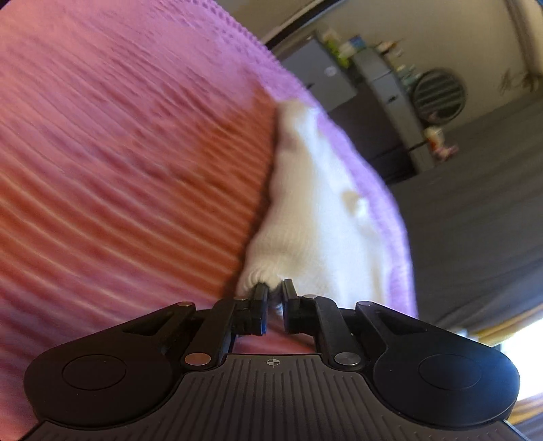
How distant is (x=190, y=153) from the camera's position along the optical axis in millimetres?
166

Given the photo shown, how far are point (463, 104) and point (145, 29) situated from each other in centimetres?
201.1

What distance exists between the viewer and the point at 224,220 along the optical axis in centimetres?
17.1

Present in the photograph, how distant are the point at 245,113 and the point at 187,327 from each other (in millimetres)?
213

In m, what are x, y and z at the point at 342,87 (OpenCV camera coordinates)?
(0.372, -0.721, 1.158)

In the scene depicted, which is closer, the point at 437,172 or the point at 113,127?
the point at 113,127

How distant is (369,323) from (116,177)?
0.139 m

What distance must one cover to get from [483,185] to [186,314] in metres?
1.626

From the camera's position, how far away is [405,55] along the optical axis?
117.8 cm

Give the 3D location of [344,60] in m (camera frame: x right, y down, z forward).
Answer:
(0.424, -0.954, 1.212)

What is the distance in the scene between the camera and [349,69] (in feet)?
3.984

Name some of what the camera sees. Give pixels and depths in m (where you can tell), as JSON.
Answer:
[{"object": "pink ribbed bedspread", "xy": [119, 153], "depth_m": 0.123}, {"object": "small white knitted garment", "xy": [316, 204]}, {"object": "round vent", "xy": [438, 95], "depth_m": 1.314}, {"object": "dark grey floor", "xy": [475, 204], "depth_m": 1.080}]

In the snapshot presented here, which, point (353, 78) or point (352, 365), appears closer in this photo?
point (352, 365)

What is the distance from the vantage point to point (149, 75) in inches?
6.10

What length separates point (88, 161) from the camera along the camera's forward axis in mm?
106

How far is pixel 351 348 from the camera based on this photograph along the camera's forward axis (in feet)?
0.212

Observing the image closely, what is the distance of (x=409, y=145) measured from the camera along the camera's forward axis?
4.467 feet

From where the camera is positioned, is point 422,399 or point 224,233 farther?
point 224,233
